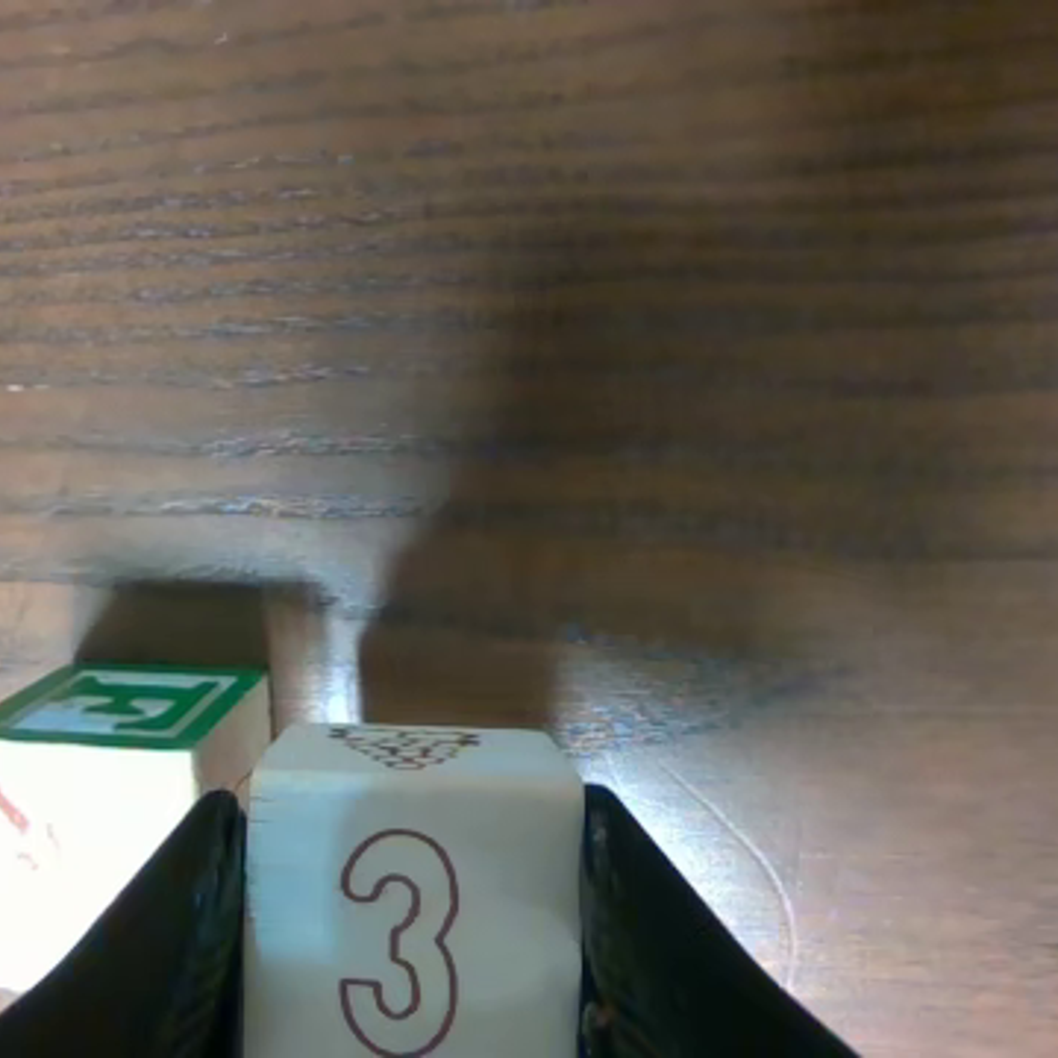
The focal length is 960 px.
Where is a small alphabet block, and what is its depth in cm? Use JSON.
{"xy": [418, 821], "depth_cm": 8.2}
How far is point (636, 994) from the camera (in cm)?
6.9
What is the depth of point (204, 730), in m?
0.109
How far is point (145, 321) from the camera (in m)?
0.127
